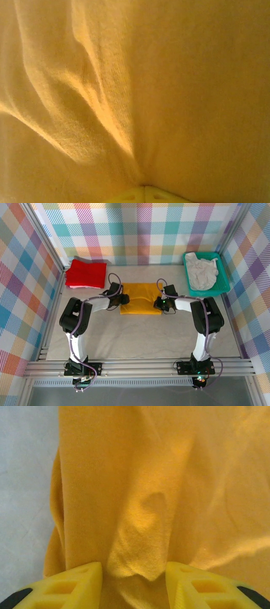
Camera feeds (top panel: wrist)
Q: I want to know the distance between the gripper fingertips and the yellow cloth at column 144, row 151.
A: 0.9 inches
